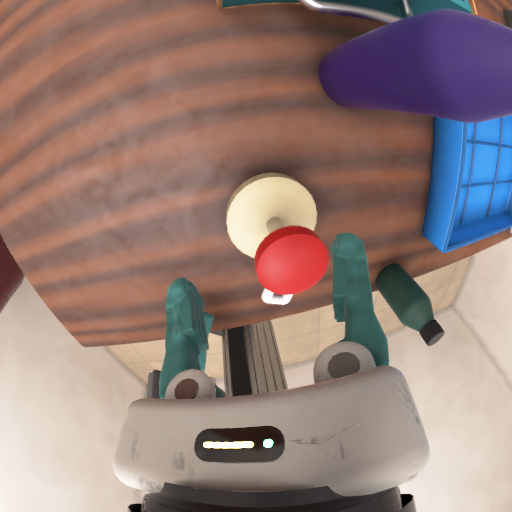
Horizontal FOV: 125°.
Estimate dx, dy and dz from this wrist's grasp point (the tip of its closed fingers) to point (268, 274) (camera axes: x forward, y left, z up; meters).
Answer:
(0.032, -0.005, -0.004)

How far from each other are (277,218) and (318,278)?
0.071m

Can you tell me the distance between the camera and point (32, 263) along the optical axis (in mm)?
224

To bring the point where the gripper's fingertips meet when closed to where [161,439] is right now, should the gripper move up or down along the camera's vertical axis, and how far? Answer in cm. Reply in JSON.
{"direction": "down", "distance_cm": 3.4}

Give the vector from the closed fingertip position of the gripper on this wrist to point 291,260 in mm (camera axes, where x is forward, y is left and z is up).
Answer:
(27, -19, 6)

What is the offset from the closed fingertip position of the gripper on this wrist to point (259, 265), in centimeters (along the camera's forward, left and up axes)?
(3.1, 0.1, 0.2)

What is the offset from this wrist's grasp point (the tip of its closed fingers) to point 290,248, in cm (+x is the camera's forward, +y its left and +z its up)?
(2.3, -1.8, 1.3)

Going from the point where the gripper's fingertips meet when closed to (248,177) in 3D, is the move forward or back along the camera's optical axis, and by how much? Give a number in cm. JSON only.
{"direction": "forward", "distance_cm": 9.4}

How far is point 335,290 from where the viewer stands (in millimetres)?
84

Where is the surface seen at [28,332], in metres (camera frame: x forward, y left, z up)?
(0.772, 1.205, -0.405)

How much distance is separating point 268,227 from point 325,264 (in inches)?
2.62

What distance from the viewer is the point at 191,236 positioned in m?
0.243

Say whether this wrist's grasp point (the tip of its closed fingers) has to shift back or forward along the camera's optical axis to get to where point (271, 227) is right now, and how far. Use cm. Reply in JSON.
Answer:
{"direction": "forward", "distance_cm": 7.6}

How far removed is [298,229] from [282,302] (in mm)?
62

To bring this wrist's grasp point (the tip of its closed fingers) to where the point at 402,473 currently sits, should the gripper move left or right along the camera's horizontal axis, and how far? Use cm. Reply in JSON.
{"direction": "right", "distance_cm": 2.1}

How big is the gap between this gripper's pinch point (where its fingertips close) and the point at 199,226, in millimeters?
137

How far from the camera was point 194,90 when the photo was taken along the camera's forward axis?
163 millimetres

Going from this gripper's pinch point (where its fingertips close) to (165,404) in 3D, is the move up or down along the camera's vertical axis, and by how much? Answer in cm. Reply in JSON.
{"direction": "down", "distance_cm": 2.9}

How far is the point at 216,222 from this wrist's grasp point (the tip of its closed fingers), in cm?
13.1

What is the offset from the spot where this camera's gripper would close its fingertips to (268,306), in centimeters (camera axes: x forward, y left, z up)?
(19.4, -1.4, -6.1)
